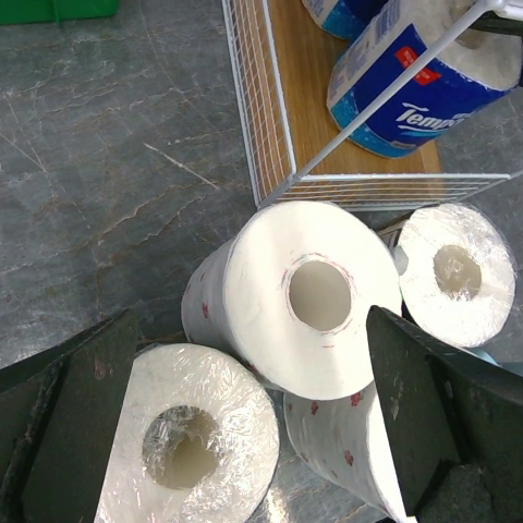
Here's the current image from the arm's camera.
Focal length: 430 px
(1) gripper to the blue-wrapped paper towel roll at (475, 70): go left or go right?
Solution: Should be right.
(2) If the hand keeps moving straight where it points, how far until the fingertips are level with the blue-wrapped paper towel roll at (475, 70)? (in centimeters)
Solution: 20.4cm or so.
